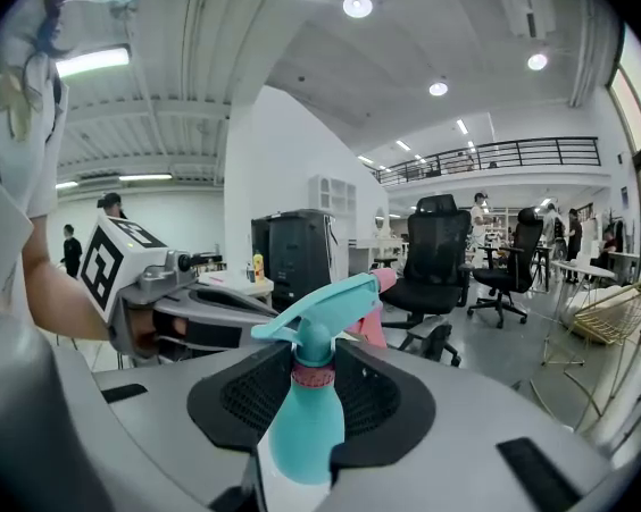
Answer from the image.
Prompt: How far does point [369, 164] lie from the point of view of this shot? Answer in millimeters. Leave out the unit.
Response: 6637

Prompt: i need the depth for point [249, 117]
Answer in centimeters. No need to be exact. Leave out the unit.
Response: 140

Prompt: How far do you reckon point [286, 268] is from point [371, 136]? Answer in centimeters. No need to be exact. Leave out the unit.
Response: 632

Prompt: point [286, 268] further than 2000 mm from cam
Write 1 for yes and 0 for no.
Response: 0

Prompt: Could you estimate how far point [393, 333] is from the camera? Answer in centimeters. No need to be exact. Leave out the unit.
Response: 125

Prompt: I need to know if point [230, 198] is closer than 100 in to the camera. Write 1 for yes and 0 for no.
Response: 1

